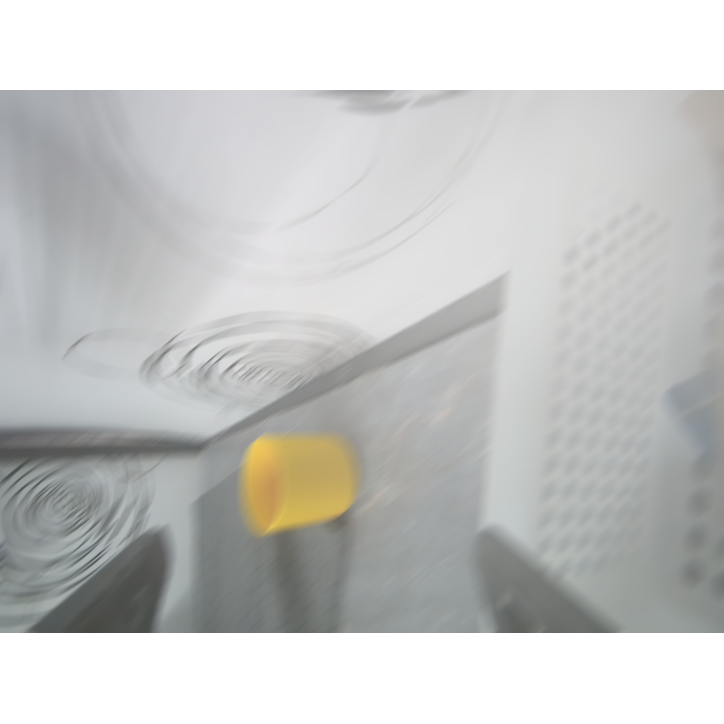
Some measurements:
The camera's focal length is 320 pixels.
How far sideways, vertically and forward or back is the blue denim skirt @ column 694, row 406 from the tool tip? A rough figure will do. 18 centimetres to the right, 0 centimetres up, 7 centimetres forward.
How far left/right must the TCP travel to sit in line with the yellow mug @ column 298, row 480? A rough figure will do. 2 centimetres to the left.
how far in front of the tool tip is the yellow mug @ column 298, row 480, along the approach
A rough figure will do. 15 centimetres.
